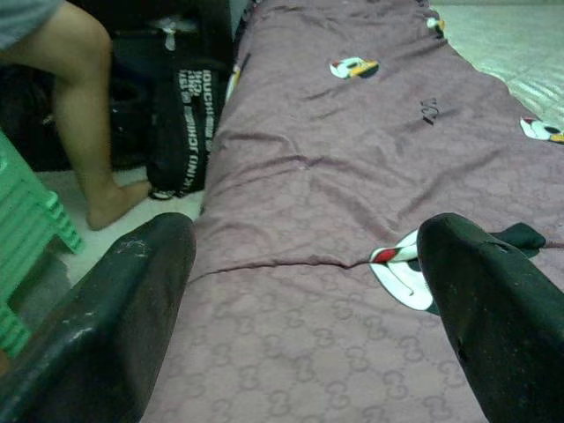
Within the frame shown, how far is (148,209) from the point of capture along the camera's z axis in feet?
3.188

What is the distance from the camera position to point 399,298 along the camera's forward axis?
25.3 cm

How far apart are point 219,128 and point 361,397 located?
429mm

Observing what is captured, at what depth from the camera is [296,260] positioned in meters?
0.287

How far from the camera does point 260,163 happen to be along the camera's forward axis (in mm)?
410

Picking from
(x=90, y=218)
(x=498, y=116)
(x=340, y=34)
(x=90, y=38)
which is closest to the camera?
(x=498, y=116)

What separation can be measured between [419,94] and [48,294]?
32.41 inches

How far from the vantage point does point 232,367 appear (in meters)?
0.215

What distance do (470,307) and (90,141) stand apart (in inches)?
34.10

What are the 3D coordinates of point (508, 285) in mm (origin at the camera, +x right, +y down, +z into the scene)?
(40, 13, 63)

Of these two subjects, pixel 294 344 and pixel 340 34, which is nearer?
pixel 294 344

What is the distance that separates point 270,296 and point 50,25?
0.671 meters

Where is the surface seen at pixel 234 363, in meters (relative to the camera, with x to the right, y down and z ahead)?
(-0.030, 0.094, 0.217)

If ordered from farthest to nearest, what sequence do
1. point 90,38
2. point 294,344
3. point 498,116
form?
point 90,38 → point 498,116 → point 294,344

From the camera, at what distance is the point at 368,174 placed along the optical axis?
0.377 meters

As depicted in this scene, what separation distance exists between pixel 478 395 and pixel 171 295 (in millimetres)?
70

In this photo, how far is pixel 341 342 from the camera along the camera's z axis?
0.222 meters

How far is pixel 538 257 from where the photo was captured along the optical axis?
0.914ft

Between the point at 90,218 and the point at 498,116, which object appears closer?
the point at 498,116

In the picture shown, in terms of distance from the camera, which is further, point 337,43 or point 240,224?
point 337,43

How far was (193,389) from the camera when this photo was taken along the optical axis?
0.210m

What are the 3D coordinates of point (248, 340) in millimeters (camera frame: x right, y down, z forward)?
(-22, 83, 227)

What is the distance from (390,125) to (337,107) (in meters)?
0.095
